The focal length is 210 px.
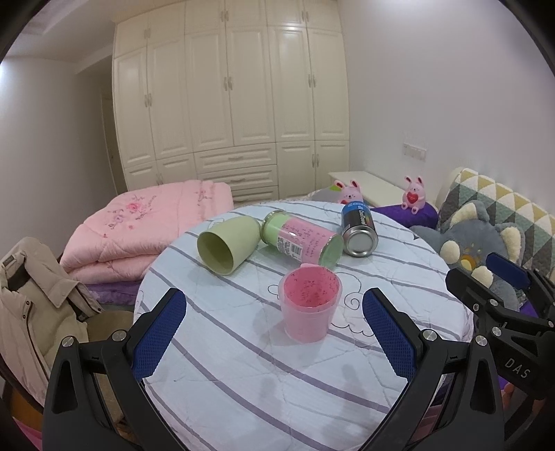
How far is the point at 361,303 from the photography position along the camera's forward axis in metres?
0.258

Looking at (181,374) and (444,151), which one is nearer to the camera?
(181,374)

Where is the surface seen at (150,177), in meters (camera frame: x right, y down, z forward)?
(-1.236, -0.516, 1.860)

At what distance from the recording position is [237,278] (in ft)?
1.069

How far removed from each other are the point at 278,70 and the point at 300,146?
810 mm

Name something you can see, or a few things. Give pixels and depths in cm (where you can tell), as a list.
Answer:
- can (359, 229): 33.0 cm
- green cup (225, 243)
- tipped jar (302, 241): 31.5 cm
- pink cup (309, 309): 18.6 cm
- round table (243, 364): 19.2 cm

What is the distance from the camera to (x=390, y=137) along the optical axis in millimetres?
1384

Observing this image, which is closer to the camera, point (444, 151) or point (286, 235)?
point (286, 235)

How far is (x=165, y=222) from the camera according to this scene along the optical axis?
911 millimetres

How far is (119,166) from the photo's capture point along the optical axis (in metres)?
2.794

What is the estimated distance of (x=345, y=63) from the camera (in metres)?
1.621

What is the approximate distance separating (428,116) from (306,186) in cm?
143.5

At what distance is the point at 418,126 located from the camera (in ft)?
3.415

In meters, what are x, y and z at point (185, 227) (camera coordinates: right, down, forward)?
(-0.392, -0.004, 0.903)

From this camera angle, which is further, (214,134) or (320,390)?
(214,134)

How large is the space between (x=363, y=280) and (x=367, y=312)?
0.216 meters

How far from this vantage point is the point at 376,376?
0.529 feet

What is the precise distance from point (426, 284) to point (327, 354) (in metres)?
0.198
